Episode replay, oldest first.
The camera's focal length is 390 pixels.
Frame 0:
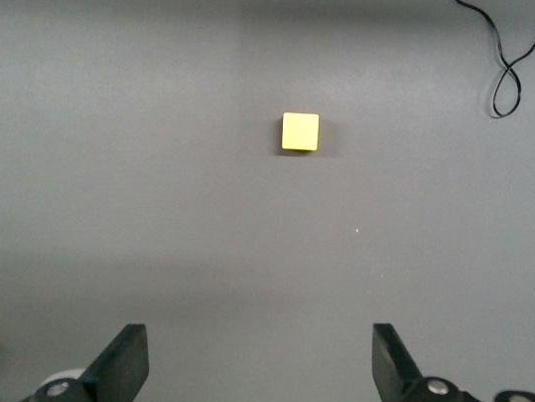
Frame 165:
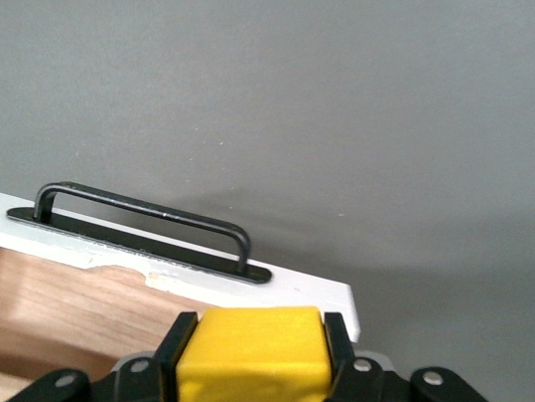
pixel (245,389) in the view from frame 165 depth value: 12 cm
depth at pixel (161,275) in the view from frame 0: 64 cm
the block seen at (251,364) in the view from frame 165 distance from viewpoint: 12 cm
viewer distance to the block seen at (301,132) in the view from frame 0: 55 cm
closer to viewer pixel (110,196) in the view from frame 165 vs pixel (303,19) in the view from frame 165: pixel (110,196) in the view from frame 165
